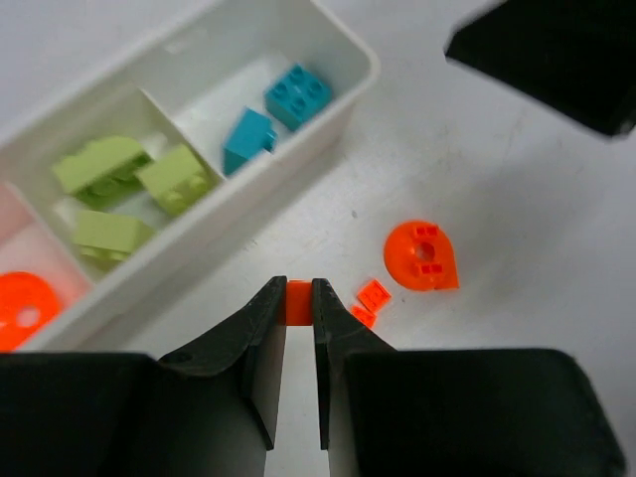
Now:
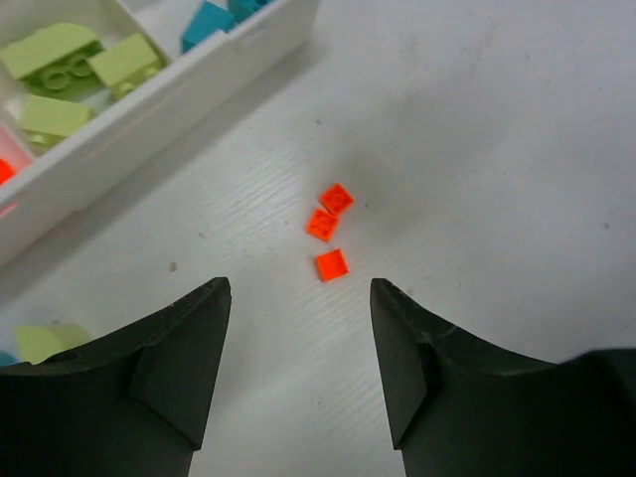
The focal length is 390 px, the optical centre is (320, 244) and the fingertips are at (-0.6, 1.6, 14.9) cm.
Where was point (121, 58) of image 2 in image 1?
[169, 171]
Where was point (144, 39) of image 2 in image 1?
[189, 150]
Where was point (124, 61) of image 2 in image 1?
[172, 173]
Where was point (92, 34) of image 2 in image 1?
[139, 145]
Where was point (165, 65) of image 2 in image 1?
[213, 181]
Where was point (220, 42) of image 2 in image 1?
[266, 164]
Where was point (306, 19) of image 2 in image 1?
[343, 122]
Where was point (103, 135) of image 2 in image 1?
[165, 251]
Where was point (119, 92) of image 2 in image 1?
[166, 201]
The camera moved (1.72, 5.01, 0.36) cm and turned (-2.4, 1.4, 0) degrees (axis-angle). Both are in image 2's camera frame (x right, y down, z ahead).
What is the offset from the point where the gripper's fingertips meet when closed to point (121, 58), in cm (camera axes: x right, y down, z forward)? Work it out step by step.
Same point in image 1: (169, 171)
Lens distortion: small
Without the rotation = (169, 171) rotated by (2.4, -1.4, 0) degrees = (157, 153)
Parallax in y = 153 - 58 = 95 px
Pixels from centre = 153 - 244 = -91 px
Depth = (focal length · move down - pixels from centre · move ahead) / parallax = (390 · 5.01 - (-91) · 0.36) / 95 = (1953.9 - (-32.76)) / 95 = 1986.66 / 95 = 20.9 cm
Right of the camera ≈ -10.8 cm
Down from the camera ≈ -10.1 cm
Offset = (right, down, depth) - fingertips = (-10.8, -10.1, 20.9) - (-0.6, 1.6, 14.9) = (-10.2, -11.7, 6.0) cm
Between the fingers? no
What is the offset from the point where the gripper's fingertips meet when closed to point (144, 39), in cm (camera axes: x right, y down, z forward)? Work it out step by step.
Same point in image 1: (189, 150)
Lens distortion: small
Without the rotation = (189, 150) rotated by (2.4, -1.4, 0) degrees = (177, 132)
Parallax in y = 132 - 39 = 93 px
Pixels from centre = 132 - 244 = -112 px
Depth = (focal length · move down - pixels from centre · move ahead) / parallax = (390 · 5.01 - (-112) · 0.36) / 93 = (1953.9 - (-40.32)) / 93 = 1994.22 / 93 = 21.4 cm
Right of the camera ≈ -9.8 cm
Down from the camera ≈ -11.4 cm
Offset = (right, down, depth) - fingertips = (-9.8, -11.4, 21.4) - (-0.6, 1.6, 14.9) = (-9.2, -13.0, 6.5) cm
Between the fingers? no
